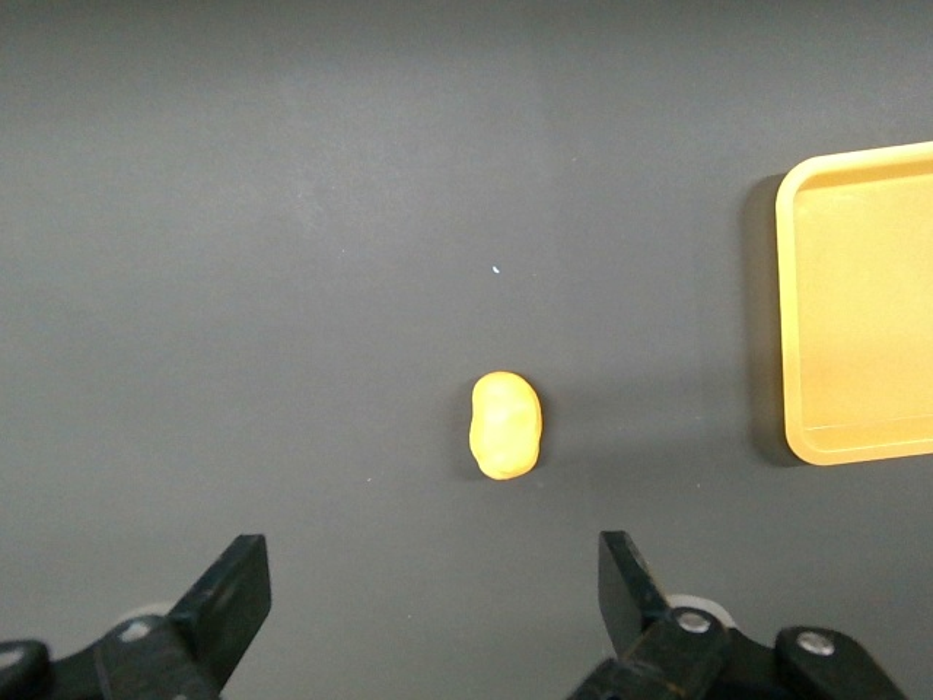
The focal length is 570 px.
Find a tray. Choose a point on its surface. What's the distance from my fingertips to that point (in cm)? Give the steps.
Where the fingertips would meet: pixel (435, 569), depth ≈ 16.4 cm
Tray: pixel (853, 210), depth ≈ 48.3 cm
Forward = object depth - fingertip depth = 48.3 - 16.4 = 31.9 cm
Right of the fingertips ≈ 34.0 cm
Down from the fingertips ≈ -18.8 cm
Straight-line distance = sqrt(forward^2 + right^2 + down^2) = sqrt(31.9^2 + 34.0^2 + (-18.8)^2) = 50.3 cm
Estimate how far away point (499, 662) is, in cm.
55.8
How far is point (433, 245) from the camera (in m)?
0.496
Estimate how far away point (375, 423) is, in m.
0.522
